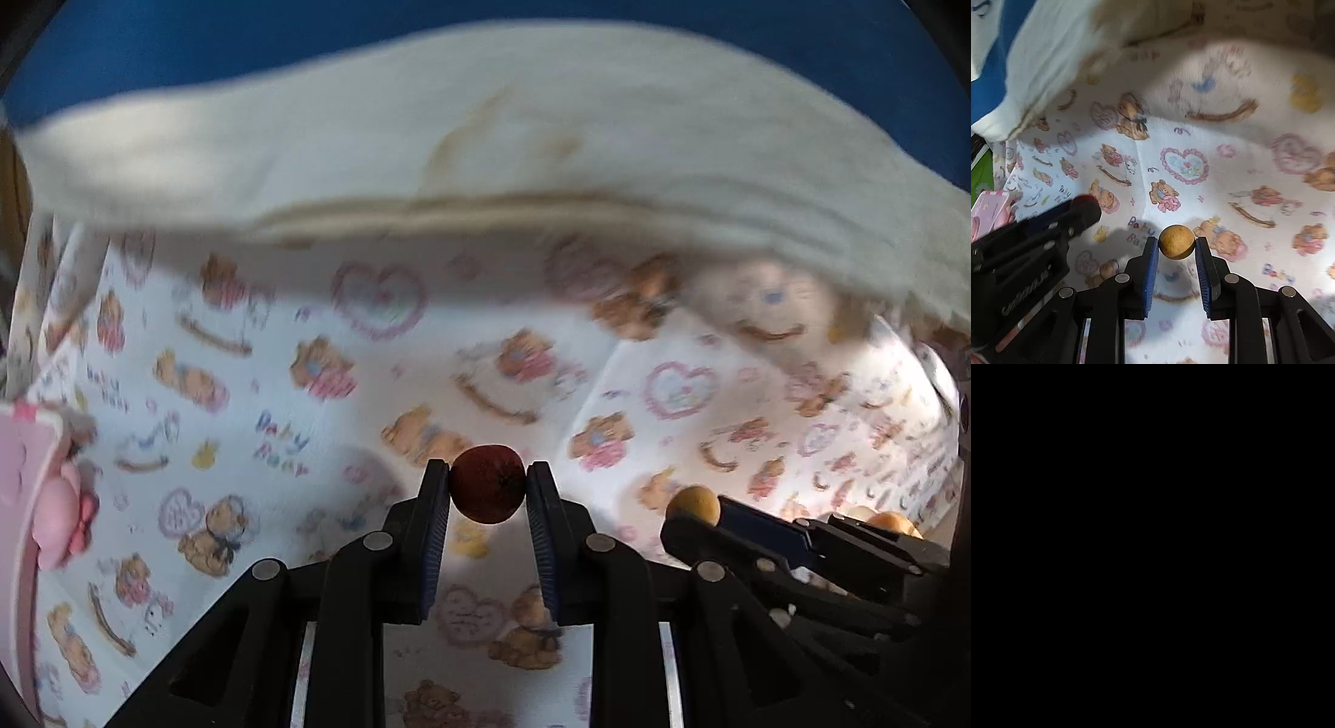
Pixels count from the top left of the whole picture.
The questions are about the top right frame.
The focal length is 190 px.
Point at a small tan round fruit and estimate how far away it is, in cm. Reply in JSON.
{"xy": [1176, 241], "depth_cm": 11.2}
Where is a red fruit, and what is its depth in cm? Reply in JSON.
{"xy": [1083, 201], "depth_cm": 14.6}
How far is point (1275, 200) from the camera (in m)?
0.12
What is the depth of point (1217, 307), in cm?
6.3
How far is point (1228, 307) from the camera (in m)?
0.06
